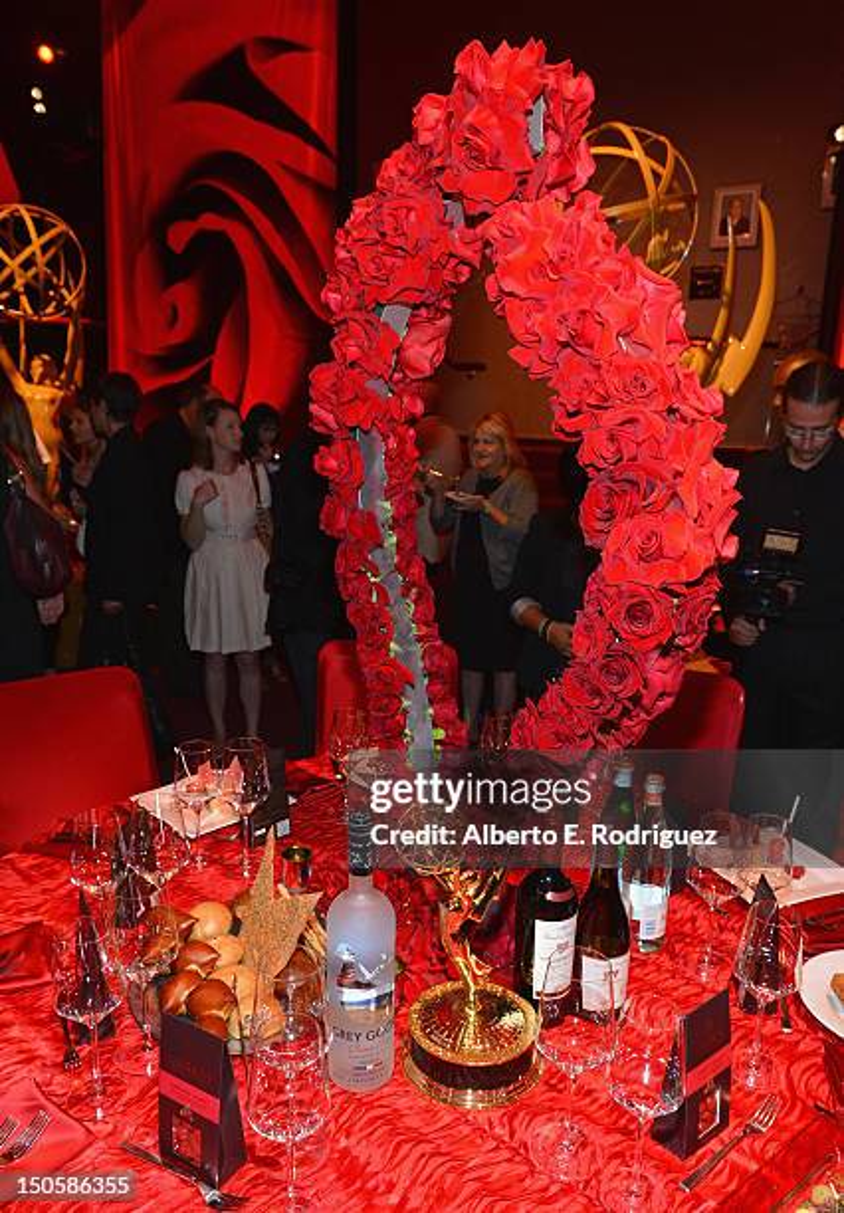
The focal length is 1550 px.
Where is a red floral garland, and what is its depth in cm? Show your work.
Pixel: (561, 339)
Endpoints: (460, 54), (597, 744)
Span in pixels = sqrt((597 - 460)^2 + (744 - 54)^2) = 703 px
True span: about 83.9 cm
Depth = focal length * true span / span in pixels = 1550 * 83.9 / 703 = 185.0 cm
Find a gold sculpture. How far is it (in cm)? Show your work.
Pixel: (470, 1009)
Endpoints: (458, 867), (478, 1106)
Span in pixels = sqrt((478 - 458)^2 + (1106 - 867)^2) = 240 px
True span: about 28.5 cm
Depth = focal length * true span / span in pixels = 1550 * 28.5 / 240 = 184.1 cm
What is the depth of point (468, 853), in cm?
190.3
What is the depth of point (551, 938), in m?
1.837
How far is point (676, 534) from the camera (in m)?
1.741
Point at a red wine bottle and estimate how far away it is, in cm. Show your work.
Pixel: (543, 932)
Endpoints: (535, 1003), (549, 869)
Span in pixels = sqrt((549 - 535)^2 + (1003 - 869)^2) = 135 px
True span: about 16.4 cm
Depth = focal length * true span / span in pixels = 1550 * 16.4 / 135 = 188.3 cm
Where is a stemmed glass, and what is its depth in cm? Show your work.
Pixel: (573, 1039)
Endpoints: (563, 1178), (579, 948)
Span in pixels = sqrt((579 - 563)^2 + (1178 - 948)^2) = 231 px
True span: about 26.0 cm
Depth = focal length * true span / span in pixels = 1550 * 26.0 / 231 = 174.5 cm
